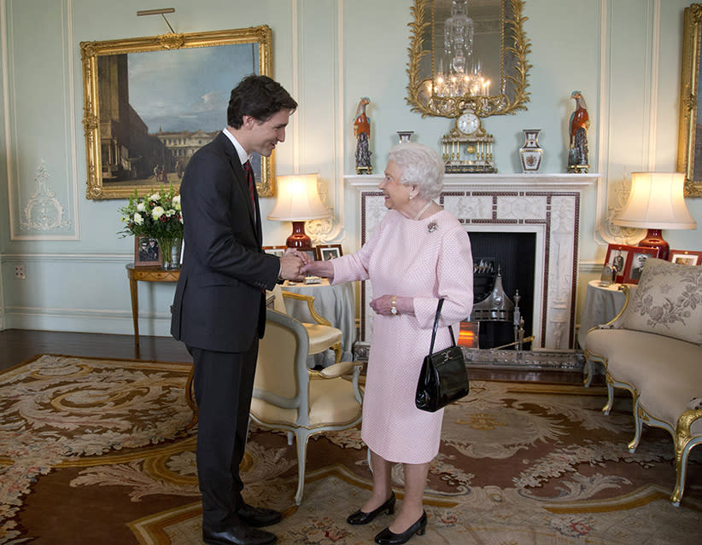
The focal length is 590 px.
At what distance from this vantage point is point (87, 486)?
9.48ft

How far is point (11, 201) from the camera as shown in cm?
636

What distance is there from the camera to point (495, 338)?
561 cm

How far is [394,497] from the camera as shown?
267 centimetres

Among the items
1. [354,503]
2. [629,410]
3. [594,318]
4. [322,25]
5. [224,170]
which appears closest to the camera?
[224,170]

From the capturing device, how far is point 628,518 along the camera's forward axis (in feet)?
8.48

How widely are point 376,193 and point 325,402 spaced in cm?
290

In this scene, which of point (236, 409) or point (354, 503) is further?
point (354, 503)

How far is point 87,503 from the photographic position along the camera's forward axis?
2.72 metres

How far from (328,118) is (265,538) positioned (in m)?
4.09

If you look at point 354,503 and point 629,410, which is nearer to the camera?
point 354,503

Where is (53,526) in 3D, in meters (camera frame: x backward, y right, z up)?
(-2.53, -1.27, -1.09)

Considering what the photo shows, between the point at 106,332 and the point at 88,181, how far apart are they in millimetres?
1595

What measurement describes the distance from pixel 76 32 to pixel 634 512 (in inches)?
252

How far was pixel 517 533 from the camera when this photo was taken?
8.10ft

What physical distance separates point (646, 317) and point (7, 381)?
4619 mm

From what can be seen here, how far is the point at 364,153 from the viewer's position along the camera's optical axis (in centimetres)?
527

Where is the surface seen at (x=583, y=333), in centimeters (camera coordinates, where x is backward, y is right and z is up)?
(-488, 191, -51)

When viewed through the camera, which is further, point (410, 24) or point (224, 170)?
point (410, 24)

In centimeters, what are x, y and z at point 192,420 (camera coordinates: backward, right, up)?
(-364, -97, -91)

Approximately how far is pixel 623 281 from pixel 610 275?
0.40 ft

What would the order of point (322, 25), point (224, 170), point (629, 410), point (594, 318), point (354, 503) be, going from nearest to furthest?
point (224, 170) < point (354, 503) < point (629, 410) < point (594, 318) < point (322, 25)

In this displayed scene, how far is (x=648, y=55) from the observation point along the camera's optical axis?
5.04 m
